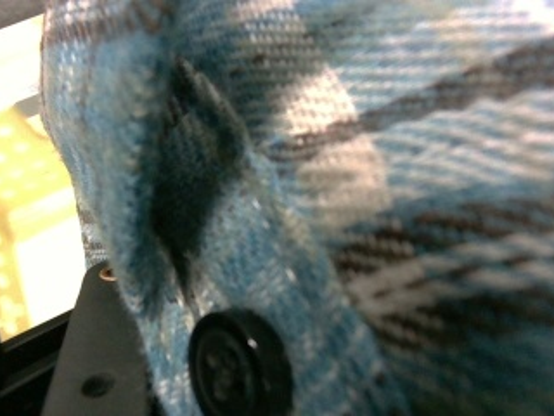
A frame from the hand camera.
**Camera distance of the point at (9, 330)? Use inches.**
About 7.9 in

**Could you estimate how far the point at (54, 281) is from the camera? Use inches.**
About 9.3 in

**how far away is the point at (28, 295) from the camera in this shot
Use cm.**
About 23.0 cm

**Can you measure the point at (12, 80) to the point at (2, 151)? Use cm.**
About 12.2 cm

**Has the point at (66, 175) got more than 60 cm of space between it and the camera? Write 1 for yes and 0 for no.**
0

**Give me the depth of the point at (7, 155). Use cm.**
About 21.7 cm

